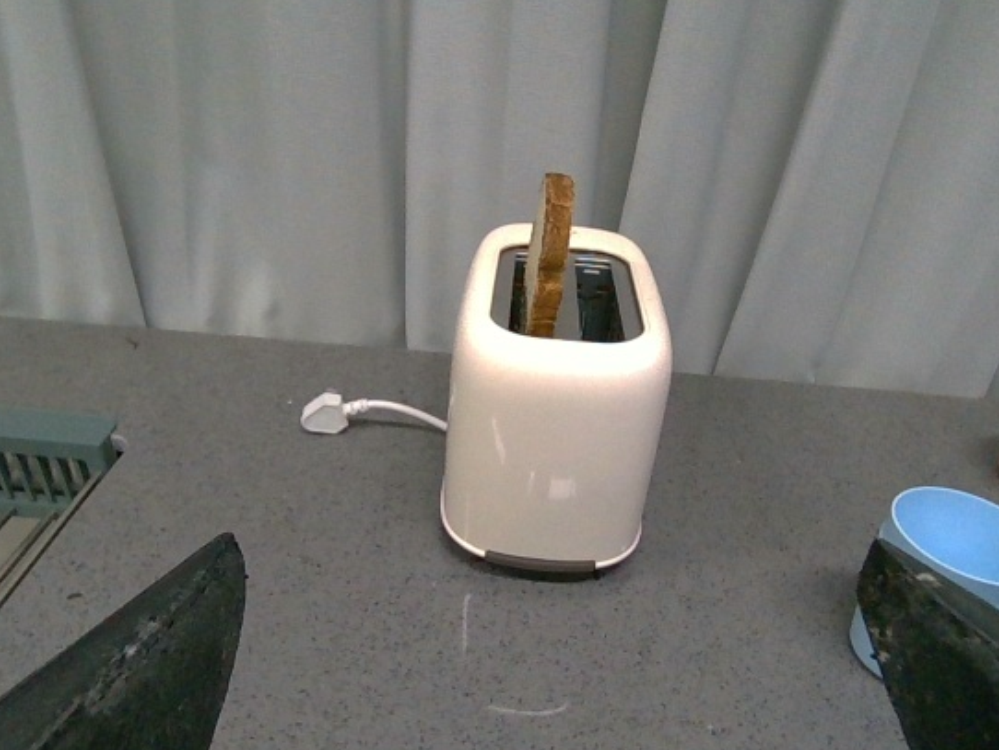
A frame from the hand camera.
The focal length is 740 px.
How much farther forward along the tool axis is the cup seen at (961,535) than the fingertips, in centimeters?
26.3 centimeters
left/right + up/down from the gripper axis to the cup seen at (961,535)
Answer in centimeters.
27.6 centimeters to the right, then 20.4 centimeters down
